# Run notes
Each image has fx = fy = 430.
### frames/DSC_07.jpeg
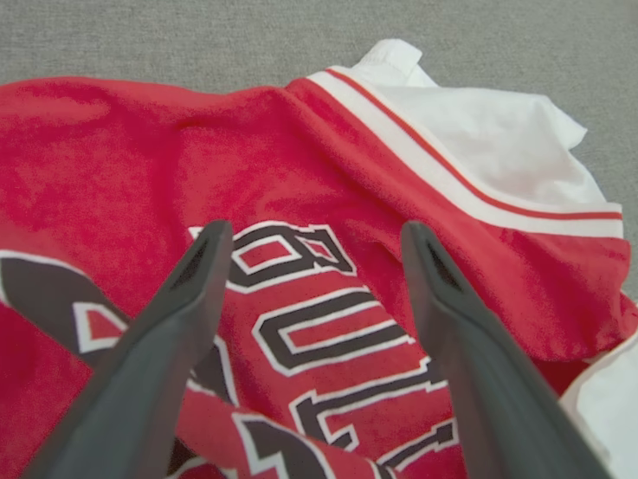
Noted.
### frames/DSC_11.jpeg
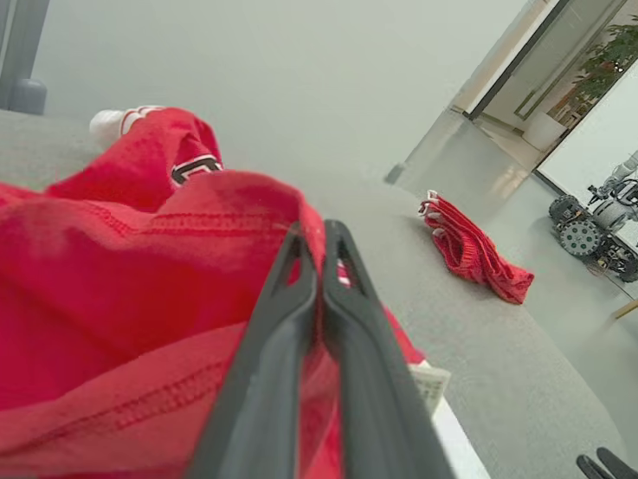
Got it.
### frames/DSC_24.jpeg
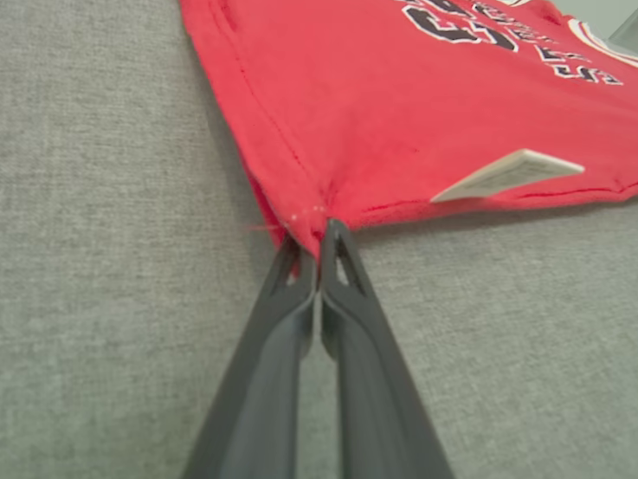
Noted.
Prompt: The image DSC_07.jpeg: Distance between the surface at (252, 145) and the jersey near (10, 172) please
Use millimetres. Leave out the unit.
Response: 89

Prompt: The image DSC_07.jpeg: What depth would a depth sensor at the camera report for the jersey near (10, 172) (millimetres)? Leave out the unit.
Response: 144

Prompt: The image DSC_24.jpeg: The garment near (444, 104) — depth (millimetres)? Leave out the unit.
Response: 187

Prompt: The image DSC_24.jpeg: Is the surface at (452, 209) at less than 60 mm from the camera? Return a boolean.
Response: false

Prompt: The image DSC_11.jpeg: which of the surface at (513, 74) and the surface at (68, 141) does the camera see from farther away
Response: surface at (513, 74)

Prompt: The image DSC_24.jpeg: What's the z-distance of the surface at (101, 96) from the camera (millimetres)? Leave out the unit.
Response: 127

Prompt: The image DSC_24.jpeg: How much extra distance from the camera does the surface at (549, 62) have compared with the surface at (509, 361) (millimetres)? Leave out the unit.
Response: 131

